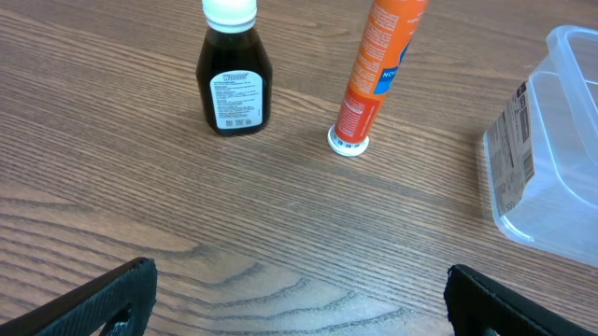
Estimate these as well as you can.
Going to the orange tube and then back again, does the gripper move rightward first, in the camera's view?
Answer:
Yes
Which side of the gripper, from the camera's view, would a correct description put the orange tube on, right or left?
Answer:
Right
